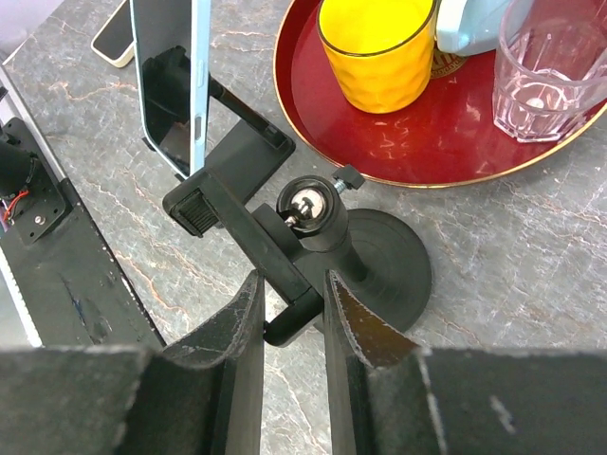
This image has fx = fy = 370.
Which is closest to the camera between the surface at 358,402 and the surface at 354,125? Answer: surface at 358,402
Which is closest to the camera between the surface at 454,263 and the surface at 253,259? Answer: surface at 253,259
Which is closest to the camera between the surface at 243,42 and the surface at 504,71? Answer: surface at 504,71
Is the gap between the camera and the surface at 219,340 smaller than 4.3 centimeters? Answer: No
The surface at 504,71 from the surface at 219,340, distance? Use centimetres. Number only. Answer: 25.9
